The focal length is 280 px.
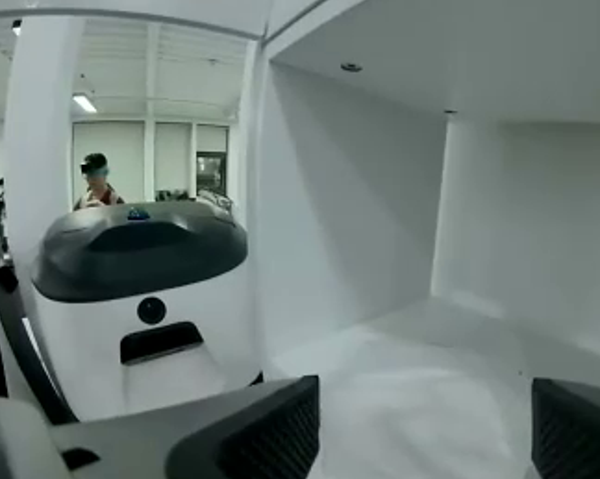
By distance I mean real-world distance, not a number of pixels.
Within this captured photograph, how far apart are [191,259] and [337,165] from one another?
1.459 feet

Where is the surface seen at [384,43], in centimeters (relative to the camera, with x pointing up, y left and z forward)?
(11.6, -4.0, 14.2)

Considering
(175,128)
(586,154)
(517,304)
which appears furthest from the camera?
(175,128)

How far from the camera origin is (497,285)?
0.27 metres

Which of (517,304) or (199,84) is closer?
(517,304)

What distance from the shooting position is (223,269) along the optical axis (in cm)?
65.2

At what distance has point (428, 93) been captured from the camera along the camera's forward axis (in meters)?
0.21

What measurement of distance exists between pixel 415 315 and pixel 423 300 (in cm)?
4.5

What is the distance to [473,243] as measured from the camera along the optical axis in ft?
0.97

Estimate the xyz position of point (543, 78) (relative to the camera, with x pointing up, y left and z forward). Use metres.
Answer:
(0.112, -0.145, 0.121)

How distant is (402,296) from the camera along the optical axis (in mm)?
320

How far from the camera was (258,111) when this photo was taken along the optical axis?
207mm

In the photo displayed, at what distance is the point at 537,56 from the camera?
100mm

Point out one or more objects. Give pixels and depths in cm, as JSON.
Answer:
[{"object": "white shelf", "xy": [460, 331], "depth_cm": 25.7}]

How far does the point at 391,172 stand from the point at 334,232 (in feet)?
0.29

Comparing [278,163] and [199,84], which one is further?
[199,84]

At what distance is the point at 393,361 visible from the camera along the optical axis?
0.744 ft

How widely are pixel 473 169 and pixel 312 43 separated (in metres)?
0.24
